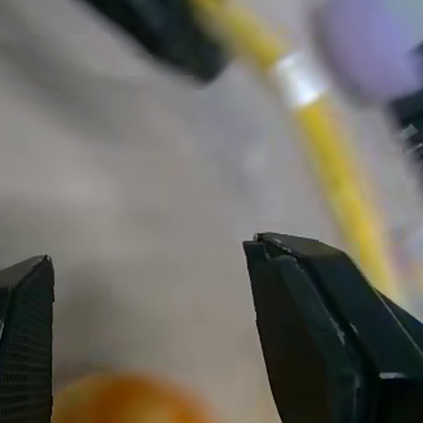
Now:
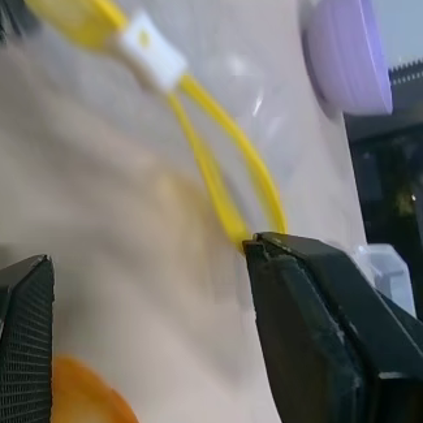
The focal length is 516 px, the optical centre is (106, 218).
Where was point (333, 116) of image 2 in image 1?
[369, 105]
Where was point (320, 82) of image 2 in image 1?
[347, 77]
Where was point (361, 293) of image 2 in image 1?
on the gripper
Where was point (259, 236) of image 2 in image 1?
on the gripper
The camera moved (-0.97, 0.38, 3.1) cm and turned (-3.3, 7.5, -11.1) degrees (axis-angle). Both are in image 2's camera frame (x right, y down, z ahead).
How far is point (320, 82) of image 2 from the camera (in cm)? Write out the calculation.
Match in image 1: (347, 77)
Lens distortion: small
Without the rotation = (347, 77) rotated by (3.3, -7.5, 11.1) degrees = (296, 94)
Shift in x = 296 - 320 = -24 px
Pixels from centre = 296 - 106 = 190 px
Depth = (focal length * move right - pixels from centre * move ahead) / shift = (516 * (-0.97) - 190 * 3.1) / (-24) = (-500.52 - 589) / (-24) = -1089.52 / (-24) = 45.4 cm
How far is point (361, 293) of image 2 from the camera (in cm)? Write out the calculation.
Match in image 1: it moves with the camera, so can't triangulate
Depth ≈ 6.9 cm
